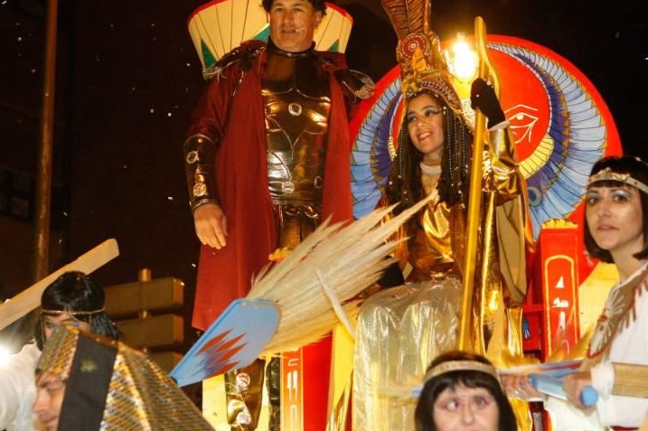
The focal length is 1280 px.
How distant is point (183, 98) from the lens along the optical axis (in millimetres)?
13277

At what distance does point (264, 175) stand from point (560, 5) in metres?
13.8

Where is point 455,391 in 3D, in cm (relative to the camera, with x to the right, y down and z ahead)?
(35, 46, 337)

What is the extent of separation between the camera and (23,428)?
4.36 m

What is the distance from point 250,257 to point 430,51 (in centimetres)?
137

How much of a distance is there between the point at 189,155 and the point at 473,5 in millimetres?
11799

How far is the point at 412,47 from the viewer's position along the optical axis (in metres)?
6.09

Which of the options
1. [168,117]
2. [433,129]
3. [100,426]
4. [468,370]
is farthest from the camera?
[168,117]

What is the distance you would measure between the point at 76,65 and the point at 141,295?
5.80 meters

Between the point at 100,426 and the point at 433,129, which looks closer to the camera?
the point at 100,426

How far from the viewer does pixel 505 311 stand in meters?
5.76

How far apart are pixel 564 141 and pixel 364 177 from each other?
1.05 m

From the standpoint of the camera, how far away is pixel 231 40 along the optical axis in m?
7.71

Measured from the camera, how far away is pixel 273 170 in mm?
6485

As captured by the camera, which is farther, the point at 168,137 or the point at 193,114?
the point at 168,137

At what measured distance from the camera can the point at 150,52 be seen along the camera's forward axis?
1337cm

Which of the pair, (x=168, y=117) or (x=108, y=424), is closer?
(x=108, y=424)

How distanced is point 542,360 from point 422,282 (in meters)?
0.95

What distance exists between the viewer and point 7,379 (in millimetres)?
4266

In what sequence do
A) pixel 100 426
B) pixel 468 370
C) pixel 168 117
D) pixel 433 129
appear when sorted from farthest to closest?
1. pixel 168 117
2. pixel 433 129
3. pixel 468 370
4. pixel 100 426

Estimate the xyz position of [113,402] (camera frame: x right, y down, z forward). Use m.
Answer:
(-0.45, 0.40, 2.73)

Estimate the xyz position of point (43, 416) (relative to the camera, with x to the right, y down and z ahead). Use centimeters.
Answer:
(-66, 47, 299)

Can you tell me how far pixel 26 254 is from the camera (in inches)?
628
